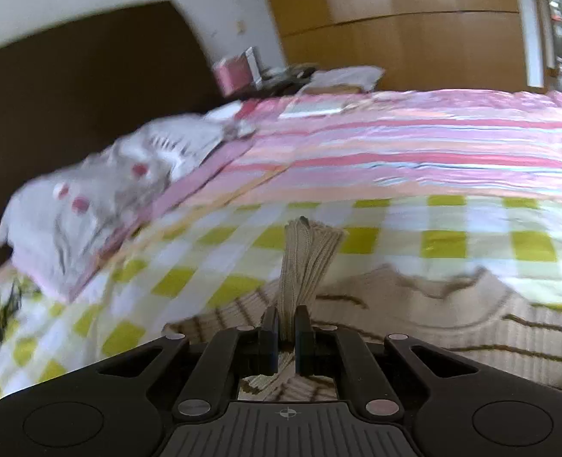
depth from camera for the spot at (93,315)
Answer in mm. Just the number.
403
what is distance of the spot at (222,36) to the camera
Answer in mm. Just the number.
1526
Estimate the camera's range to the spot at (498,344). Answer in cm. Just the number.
20.5
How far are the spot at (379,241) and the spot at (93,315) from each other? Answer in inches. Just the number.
16.2
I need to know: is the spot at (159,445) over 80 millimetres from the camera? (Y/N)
N
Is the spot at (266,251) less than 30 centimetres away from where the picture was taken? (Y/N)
N
